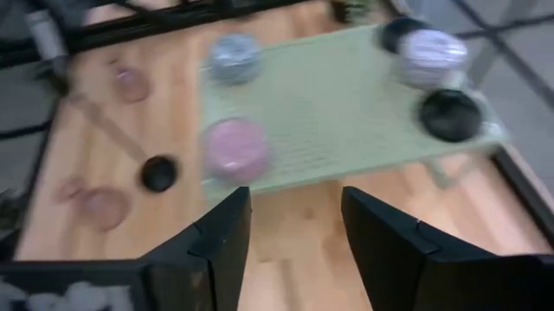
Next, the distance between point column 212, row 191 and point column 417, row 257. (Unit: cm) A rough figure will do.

25 cm.

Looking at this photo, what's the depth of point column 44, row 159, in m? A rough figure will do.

0.51 m.

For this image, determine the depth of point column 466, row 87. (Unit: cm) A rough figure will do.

32 cm.

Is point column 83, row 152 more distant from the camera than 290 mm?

Yes.

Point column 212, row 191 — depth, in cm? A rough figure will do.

29 cm.

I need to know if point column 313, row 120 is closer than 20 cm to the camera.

No.

